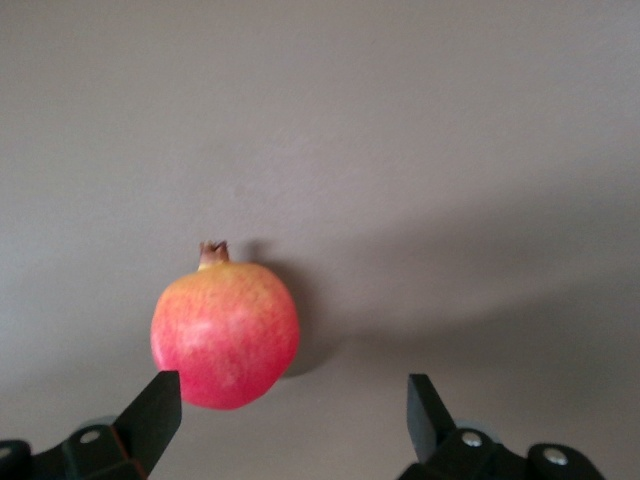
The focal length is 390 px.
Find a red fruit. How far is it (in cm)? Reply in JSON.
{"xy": [225, 330], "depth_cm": 17.8}
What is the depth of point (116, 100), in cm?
25.4
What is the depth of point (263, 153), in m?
0.239
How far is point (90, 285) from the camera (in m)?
0.269
